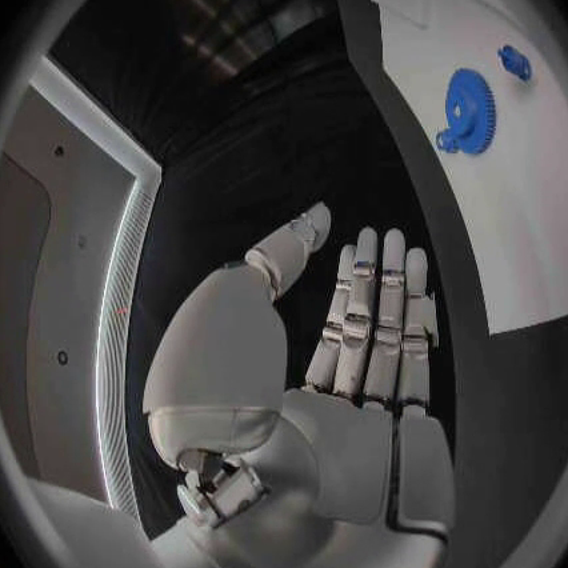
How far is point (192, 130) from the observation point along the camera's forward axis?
3.922 ft

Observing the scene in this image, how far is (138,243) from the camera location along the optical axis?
111.1cm

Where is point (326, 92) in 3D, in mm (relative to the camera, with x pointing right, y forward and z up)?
(216, 764, 850)

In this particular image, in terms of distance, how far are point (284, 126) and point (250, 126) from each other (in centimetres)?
26.9

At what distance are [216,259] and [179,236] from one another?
373 mm

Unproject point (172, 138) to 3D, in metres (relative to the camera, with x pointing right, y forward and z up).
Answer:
(-0.956, 1.176, 0.983)

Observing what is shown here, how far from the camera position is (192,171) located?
3.504 feet

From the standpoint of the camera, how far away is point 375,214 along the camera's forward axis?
1.736 feet

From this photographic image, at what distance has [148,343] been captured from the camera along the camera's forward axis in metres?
0.836

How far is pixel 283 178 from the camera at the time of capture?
2.354 ft

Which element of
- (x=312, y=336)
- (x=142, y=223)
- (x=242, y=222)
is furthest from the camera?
(x=142, y=223)

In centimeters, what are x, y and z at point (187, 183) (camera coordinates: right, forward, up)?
(-65.7, 105.2, 54.1)

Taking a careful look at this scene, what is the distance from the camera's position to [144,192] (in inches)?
45.44

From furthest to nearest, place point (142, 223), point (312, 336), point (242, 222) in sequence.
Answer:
point (142, 223) > point (242, 222) > point (312, 336)

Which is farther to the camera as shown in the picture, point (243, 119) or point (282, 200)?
point (243, 119)

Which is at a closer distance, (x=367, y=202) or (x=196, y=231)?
(x=367, y=202)

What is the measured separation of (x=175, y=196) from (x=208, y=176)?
0.331 metres

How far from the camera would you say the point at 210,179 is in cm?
94.3

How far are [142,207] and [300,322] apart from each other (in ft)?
4.762

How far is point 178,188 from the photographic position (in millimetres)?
1096

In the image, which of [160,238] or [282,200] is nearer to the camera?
[282,200]

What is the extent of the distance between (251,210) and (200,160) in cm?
68.6

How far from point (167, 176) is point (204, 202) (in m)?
0.760
